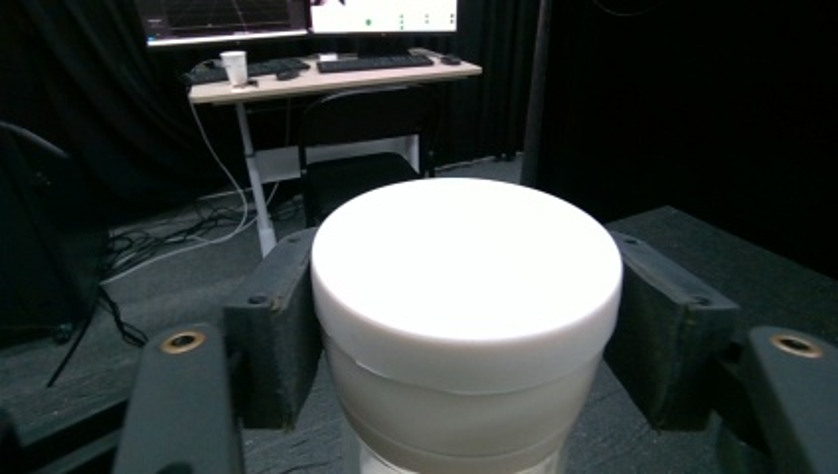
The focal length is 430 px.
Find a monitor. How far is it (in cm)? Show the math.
Position in the image: (198, 22)
Endpoints: (143, 23), (307, 23)
Size in pixels = 307 - 143 = 164 px
Actual size ~ 57.3 cm
Distance = focal length * actual size / size in pixels = 430 * 57.3 / 164 = 150.2 cm
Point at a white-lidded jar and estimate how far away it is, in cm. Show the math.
Position in the image: (467, 269)
Endpoints: (323, 325), (613, 325)
Size in pixels = 613 - 323 = 290 px
Actual size ~ 4.2 cm
Distance = focal length * actual size / size in pixels = 430 * 4.2 / 290 = 6.2 cm
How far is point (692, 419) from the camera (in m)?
0.072
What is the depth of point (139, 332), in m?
1.441
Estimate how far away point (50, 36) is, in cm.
152.5
